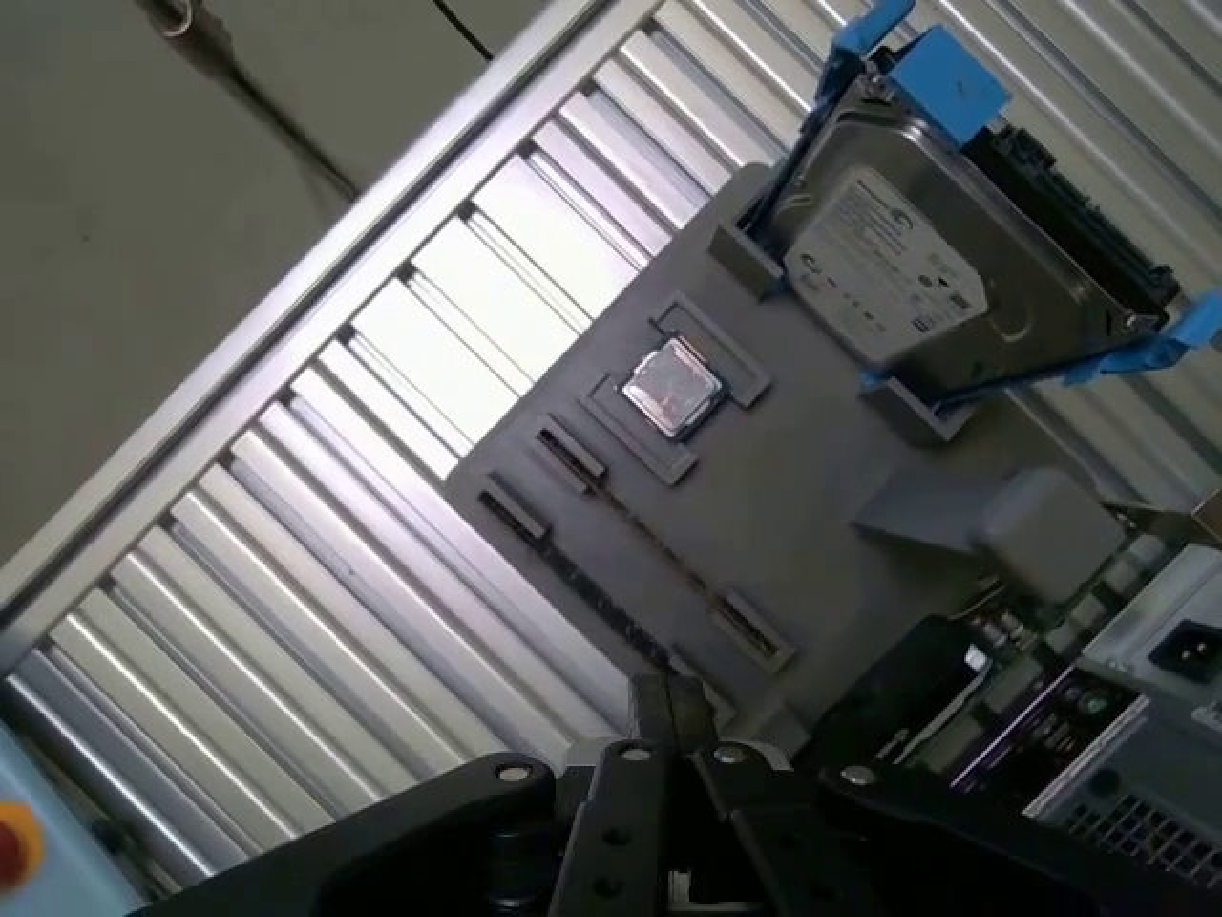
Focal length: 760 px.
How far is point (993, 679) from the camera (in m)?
0.260
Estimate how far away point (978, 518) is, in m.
0.209
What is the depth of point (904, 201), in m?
0.215
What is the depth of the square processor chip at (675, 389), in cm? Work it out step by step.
Physical size: about 3.5 cm
Edge pixels: (644, 358), (702, 416)
Apparent size = sqrt((702 - 644)^2 + (416 - 358)^2) = 82 px
Depth = focal length * physical size / apparent size = 760 * 3.5 / 82 = 32.4 cm
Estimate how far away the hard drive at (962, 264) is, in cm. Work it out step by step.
Physical size: about 9.9 cm
Edge pixels: (823, 129), (1065, 364)
Apparent size = sqrt((1065 - 823)^2 + (364 - 129)^2) = 337 px
Depth = focal length * physical size / apparent size = 760 * 9.9 / 337 = 22.3 cm
